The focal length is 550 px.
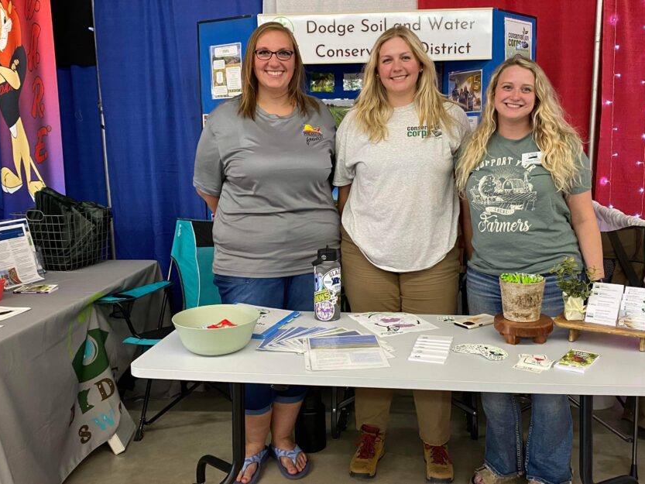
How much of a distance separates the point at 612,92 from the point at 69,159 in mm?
3258

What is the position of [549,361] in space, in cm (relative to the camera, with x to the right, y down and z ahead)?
(54, 29, 128)

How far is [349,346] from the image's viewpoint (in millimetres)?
1434

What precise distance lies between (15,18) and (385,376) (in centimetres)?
305

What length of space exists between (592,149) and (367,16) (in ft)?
4.98

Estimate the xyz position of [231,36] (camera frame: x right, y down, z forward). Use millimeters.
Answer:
(-477, -1085, 2934)

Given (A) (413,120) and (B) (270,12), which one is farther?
(B) (270,12)

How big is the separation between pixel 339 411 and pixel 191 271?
102 centimetres

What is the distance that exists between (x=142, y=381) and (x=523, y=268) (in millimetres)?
2224

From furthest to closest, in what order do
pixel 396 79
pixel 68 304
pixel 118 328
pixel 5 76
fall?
pixel 5 76 → pixel 118 328 → pixel 68 304 → pixel 396 79

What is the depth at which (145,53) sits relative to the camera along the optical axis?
3297 millimetres

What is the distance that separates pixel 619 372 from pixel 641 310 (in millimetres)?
212

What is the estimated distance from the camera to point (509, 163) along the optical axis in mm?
1644

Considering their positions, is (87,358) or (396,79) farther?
(87,358)

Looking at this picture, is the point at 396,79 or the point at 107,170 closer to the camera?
the point at 396,79

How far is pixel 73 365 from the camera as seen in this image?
2.21 metres

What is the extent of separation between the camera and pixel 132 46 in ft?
10.9

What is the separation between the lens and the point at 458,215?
1.85 metres

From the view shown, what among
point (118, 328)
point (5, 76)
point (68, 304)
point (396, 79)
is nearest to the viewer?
point (396, 79)

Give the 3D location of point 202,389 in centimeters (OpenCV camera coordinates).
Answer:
(-64, 80, 302)

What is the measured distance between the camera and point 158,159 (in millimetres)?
3370

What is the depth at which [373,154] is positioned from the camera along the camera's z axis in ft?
5.85

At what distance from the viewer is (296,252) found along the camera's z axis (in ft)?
6.21
